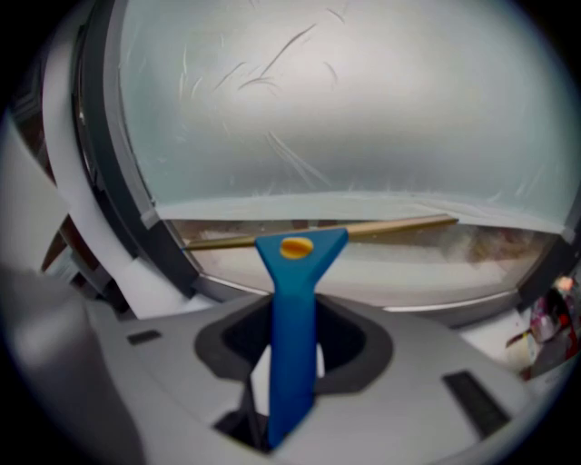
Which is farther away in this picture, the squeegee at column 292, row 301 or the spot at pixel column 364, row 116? The spot at pixel column 364, row 116 is more distant.
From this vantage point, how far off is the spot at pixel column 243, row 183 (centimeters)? 21.5 cm.
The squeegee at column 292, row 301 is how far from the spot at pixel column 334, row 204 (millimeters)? It comes to 150 mm.
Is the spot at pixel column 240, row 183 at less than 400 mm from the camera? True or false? true
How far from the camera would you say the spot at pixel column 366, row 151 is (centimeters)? Its depth is about 14.2 cm.
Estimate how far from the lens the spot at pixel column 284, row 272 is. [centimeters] That's 10.2 cm.
